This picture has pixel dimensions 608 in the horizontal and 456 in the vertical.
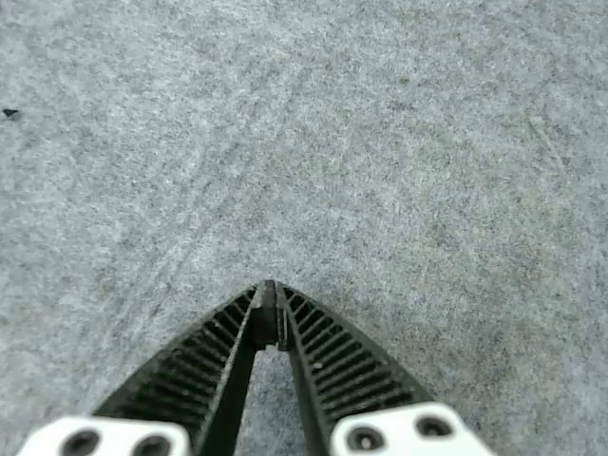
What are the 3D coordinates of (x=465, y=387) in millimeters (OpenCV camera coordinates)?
(60, 57, 151)

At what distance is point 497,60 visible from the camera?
0.640 ft

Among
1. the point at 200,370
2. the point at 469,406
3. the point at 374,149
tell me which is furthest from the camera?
the point at 374,149

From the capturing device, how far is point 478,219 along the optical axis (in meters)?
0.171

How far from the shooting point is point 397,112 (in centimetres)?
18.5

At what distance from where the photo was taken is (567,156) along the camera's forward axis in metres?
0.181

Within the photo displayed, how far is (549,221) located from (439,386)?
7.9 centimetres

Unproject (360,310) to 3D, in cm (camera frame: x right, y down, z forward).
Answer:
(2.4, 3.2, 15.8)

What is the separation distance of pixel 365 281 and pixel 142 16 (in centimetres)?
15.3

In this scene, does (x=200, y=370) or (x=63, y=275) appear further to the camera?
(x=63, y=275)

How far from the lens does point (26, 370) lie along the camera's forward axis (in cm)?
14.9

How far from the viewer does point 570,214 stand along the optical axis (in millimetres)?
173

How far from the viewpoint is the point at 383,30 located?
0.199m

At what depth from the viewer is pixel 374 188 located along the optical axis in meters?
0.174

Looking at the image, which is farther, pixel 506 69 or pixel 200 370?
pixel 506 69

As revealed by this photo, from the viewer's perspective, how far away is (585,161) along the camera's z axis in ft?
0.592

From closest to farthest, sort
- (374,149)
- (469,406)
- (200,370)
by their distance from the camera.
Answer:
(200,370) < (469,406) < (374,149)

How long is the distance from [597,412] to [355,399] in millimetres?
119

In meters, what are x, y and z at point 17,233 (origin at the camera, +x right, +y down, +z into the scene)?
(-0.104, 0.004, 0.163)

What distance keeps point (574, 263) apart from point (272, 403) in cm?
12.5

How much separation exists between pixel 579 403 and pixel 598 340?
0.079 ft

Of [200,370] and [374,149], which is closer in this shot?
[200,370]
